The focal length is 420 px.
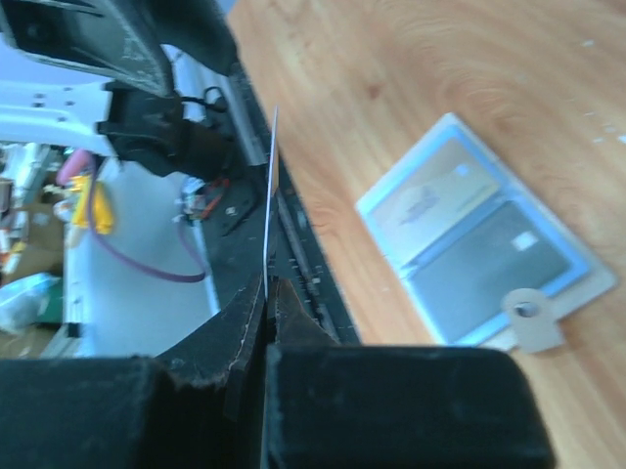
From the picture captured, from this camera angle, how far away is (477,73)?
31.3 cm

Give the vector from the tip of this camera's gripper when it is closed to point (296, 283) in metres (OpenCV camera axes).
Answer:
(0.000, 0.029, 0.245)

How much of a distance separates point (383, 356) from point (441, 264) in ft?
0.88

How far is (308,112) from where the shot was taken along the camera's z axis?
436 mm

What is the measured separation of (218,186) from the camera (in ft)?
1.66

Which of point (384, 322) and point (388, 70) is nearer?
point (384, 322)

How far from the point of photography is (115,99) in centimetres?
41.1

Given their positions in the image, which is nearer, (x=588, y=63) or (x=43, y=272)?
(x=588, y=63)

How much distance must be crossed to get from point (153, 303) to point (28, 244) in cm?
275.8

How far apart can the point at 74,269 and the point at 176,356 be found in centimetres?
90.9

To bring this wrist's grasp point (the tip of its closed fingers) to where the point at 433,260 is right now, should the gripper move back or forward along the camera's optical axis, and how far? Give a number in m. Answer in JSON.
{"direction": "forward", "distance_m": 0.146}

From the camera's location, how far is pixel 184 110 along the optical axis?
44.8 cm

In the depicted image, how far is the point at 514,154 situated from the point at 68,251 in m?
0.92

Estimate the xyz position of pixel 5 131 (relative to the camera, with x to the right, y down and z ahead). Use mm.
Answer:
(-311, -104, 401)

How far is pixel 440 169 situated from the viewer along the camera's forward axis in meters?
0.31

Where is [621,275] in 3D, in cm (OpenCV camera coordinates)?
(16.2, 2.1, 22.9)

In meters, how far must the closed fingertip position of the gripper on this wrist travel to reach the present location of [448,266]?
0.17

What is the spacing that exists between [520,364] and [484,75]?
0.20m

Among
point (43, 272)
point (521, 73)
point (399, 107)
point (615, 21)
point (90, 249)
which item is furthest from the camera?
point (43, 272)

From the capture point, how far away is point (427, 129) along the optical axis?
332 mm

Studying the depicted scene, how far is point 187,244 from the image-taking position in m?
0.54

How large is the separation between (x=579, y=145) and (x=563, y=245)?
0.206 ft

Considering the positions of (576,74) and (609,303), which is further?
(576,74)

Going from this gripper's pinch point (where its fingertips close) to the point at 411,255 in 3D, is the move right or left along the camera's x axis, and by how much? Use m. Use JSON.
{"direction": "right", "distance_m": 0.085}

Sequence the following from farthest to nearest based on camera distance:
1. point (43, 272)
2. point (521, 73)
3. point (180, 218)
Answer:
1. point (43, 272)
2. point (180, 218)
3. point (521, 73)

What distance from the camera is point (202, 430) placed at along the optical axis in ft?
0.18

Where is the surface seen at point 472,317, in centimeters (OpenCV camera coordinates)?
(10.0, 5.2, 27.0)
